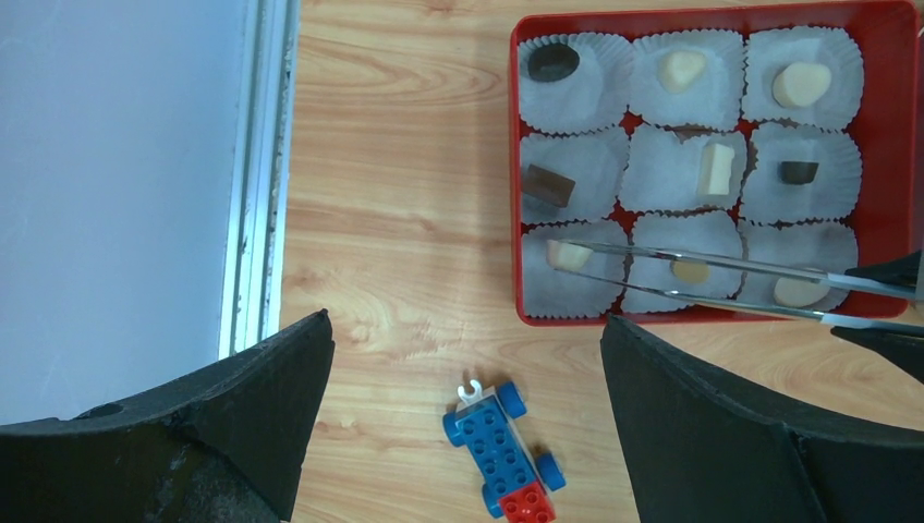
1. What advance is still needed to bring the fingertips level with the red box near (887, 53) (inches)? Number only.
8.7
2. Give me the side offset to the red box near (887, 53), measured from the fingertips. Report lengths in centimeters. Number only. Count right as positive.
+27.4
